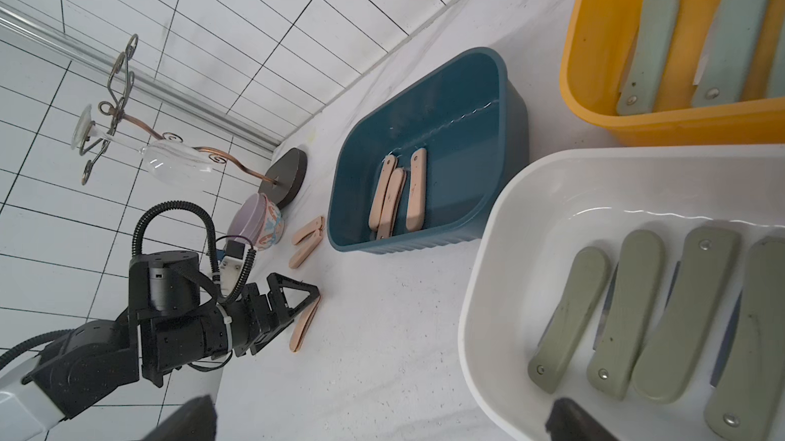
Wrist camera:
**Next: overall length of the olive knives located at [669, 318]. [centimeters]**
10 cm

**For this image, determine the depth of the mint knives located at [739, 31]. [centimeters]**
21 cm

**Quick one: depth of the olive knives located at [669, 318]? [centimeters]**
20 cm

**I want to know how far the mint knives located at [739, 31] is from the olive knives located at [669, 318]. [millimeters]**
170 mm

